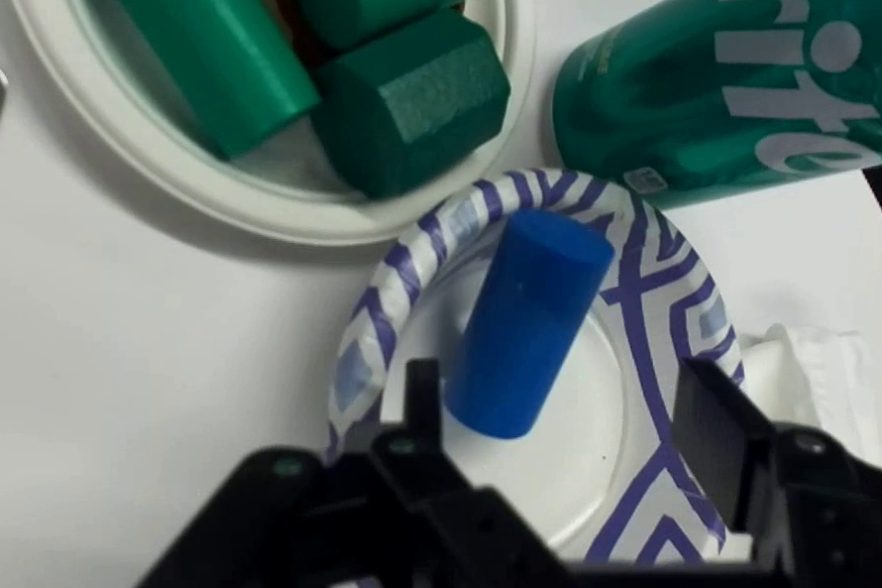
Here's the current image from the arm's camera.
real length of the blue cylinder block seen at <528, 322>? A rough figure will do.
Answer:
65 mm
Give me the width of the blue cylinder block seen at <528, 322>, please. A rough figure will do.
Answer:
29 mm
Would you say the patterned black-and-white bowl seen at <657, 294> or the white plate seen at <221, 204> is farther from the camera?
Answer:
the patterned black-and-white bowl
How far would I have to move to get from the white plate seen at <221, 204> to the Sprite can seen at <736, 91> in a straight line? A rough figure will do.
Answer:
136 mm
